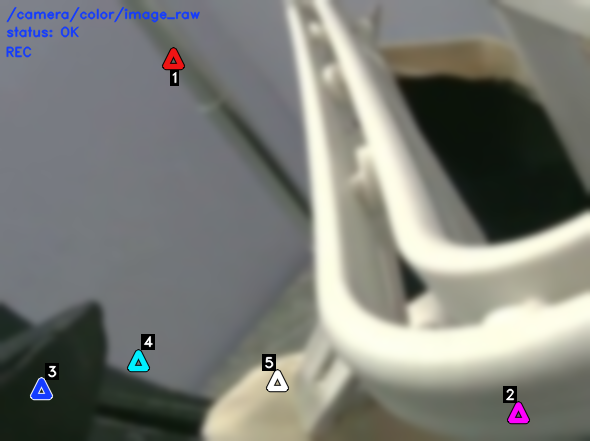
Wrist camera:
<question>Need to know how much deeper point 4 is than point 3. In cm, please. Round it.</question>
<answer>Compared with point 3, point 4 is farther from the lens by 77 cm.</answer>
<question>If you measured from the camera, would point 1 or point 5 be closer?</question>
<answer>Checking point 1 against point 5, the one with less depth is point 5.</answer>
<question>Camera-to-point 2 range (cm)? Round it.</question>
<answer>The distance from the camera to point 2 is 7 cm.</answer>
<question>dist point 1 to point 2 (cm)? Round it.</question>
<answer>A straight line from point 1 to point 2 would be 39 cm long.</answer>
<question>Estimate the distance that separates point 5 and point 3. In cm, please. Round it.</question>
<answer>The distance from point 5 to point 3 is 6 cm.</answer>
